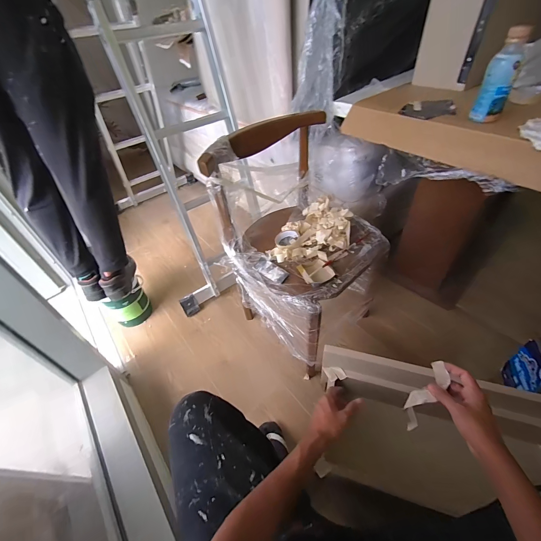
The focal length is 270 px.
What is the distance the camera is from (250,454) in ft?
1.702

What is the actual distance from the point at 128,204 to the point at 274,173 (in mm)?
1215

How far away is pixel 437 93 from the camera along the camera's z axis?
2.832 feet

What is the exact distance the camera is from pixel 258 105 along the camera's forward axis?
1.086 meters

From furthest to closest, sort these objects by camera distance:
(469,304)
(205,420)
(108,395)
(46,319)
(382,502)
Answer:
(469,304), (108,395), (46,319), (382,502), (205,420)

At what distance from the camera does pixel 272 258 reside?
33.39 inches

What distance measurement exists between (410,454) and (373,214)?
0.842 meters

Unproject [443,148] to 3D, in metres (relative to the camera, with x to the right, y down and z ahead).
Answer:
(0.426, -0.301, 0.676)

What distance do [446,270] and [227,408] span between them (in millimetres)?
1138

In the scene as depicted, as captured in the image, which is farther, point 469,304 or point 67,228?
point 469,304

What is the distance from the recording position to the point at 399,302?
1242mm

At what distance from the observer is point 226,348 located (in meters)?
1.124

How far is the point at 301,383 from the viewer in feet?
3.362

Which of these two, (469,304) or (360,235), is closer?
(360,235)

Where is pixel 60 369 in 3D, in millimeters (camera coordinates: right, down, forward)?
(-635, 299, 827)

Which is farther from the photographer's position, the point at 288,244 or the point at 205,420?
the point at 288,244

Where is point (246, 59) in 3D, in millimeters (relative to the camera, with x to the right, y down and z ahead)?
(-88, -778, 1012)

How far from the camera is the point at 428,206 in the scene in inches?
43.44

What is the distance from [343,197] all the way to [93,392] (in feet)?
3.684

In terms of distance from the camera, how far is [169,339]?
1201 mm

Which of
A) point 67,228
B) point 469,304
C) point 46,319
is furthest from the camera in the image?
point 469,304

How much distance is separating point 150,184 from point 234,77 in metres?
1.202

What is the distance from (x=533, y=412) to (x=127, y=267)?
140.3cm
